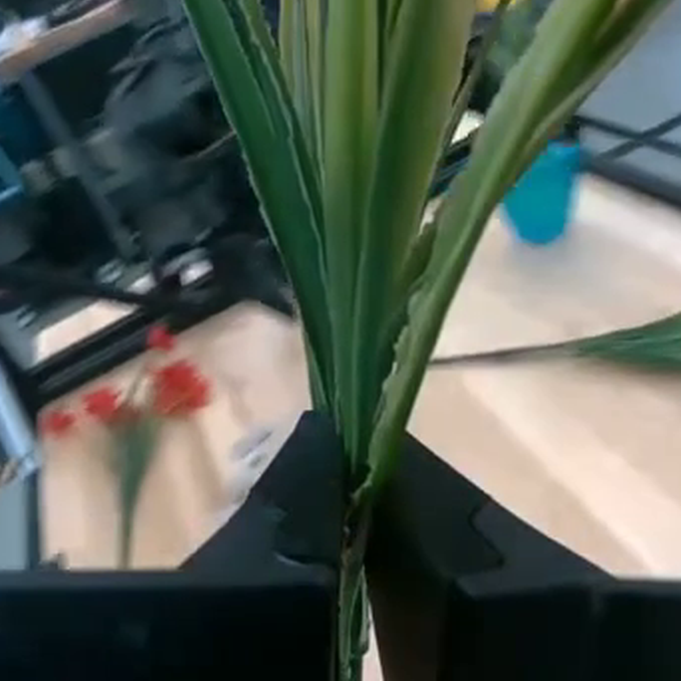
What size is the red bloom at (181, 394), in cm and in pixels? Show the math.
True size ≈ 5.9 cm
Edges: (181, 361), (181, 413)
Size in the image = 413 - 361 = 52 px
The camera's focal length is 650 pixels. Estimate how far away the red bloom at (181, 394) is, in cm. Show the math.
Depth = focal length · true size / size in the image = 650 · 5.9 / 52 = 73.8 cm
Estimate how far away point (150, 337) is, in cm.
74.5
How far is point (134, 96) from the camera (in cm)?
49.8
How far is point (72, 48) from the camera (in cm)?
259.0
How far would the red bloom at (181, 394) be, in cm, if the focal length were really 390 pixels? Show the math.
Depth = focal length · true size / size in the image = 390 · 5.9 / 52 = 44.2 cm
